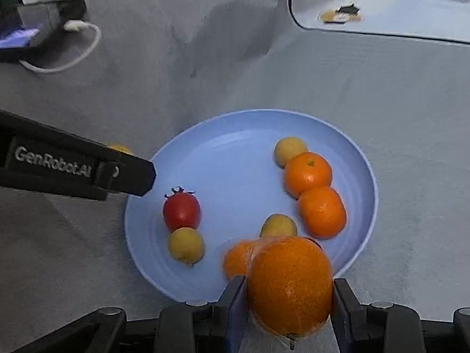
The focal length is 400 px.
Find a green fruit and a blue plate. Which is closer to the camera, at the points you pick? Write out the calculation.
Green fruit: at (186, 245), depth ≈ 28.0 cm
Blue plate: at (221, 159), depth ≈ 35.0 cm
Depths: 28.0 < 35.0
Closer: green fruit
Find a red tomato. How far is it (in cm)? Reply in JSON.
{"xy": [183, 211], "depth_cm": 29.8}
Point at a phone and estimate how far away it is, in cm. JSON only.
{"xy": [11, 33], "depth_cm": 25.5}
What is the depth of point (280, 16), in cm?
45.5
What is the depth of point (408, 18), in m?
0.501
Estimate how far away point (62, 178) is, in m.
0.111
